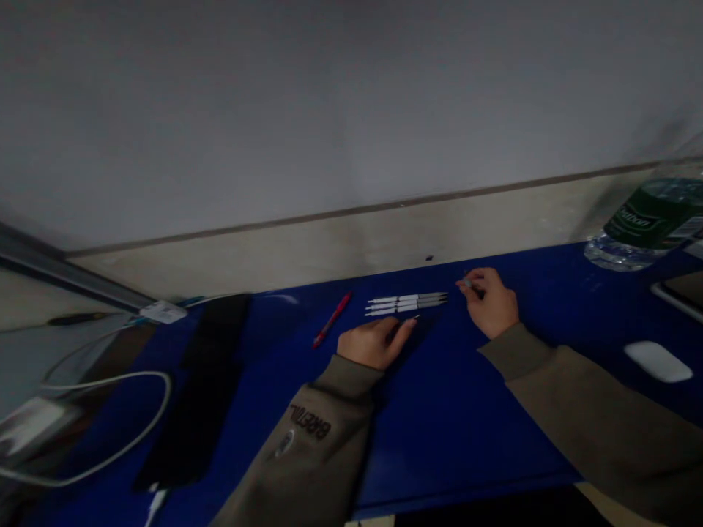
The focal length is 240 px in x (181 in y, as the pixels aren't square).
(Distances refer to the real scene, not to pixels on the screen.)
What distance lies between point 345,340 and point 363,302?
133mm

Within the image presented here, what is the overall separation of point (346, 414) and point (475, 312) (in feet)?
0.737

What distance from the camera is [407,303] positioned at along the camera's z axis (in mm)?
404

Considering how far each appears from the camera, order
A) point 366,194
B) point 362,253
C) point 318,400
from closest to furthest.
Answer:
point 318,400, point 366,194, point 362,253

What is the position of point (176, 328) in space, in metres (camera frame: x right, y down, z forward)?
(-0.322, 0.164, 0.526)

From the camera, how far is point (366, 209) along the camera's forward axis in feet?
1.212

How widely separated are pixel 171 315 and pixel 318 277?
0.285 m

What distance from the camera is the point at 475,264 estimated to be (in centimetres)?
47.0

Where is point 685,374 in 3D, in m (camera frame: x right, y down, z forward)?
(0.388, 0.173, 0.205)

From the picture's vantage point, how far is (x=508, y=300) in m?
0.288

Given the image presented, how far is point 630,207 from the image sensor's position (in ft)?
0.936

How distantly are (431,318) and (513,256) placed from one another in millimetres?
268

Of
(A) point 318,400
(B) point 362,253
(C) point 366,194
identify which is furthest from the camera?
(B) point 362,253

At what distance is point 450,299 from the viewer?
15.34 inches

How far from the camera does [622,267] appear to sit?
0.350m

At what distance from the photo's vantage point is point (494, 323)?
0.286m

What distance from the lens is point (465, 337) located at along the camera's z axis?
0.341 metres

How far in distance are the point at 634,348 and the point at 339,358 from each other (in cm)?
39.0

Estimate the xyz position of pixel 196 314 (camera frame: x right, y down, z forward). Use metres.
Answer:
(-0.295, 0.134, 0.535)

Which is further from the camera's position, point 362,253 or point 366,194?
point 362,253

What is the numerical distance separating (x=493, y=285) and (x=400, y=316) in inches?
6.49

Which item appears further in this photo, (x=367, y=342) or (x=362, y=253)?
(x=362, y=253)
